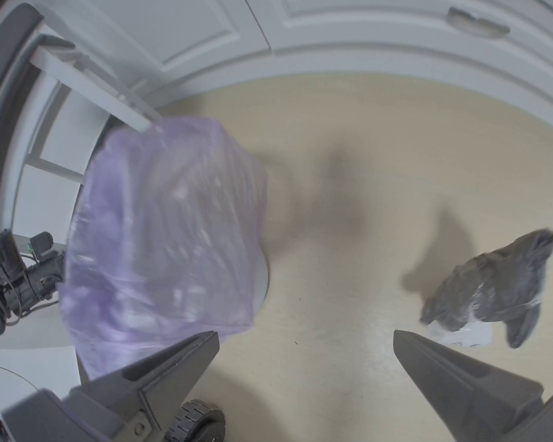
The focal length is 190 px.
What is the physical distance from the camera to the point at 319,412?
0.721 feet

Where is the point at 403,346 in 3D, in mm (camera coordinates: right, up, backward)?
(61, -61, -68)

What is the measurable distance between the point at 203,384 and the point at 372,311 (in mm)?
390

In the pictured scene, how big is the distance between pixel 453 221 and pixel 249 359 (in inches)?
16.45

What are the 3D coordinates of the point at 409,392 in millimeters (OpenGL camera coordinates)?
(197, -260, -175)

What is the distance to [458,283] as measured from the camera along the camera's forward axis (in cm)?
13.5

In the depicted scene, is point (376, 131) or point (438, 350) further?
point (376, 131)

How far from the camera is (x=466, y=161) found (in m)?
0.22

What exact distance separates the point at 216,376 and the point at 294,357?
0.18 meters

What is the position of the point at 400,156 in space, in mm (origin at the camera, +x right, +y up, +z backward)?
(203, 112, -273)

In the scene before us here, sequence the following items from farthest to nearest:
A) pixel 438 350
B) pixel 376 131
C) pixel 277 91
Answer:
1. pixel 277 91
2. pixel 376 131
3. pixel 438 350

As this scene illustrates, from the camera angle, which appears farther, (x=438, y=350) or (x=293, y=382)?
(x=293, y=382)

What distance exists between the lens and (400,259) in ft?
0.78

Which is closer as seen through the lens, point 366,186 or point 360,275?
point 360,275

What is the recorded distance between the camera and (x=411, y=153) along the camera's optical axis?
0.872 feet

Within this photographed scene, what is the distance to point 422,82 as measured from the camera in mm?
283

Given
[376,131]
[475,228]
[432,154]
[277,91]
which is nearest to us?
[475,228]

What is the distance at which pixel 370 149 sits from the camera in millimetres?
297

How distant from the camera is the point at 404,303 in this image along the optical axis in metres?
0.22

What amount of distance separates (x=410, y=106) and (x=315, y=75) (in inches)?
9.06

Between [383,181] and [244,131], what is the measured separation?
1.050 feet

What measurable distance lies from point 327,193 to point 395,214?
0.373 feet

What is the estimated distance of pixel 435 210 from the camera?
0.23 meters
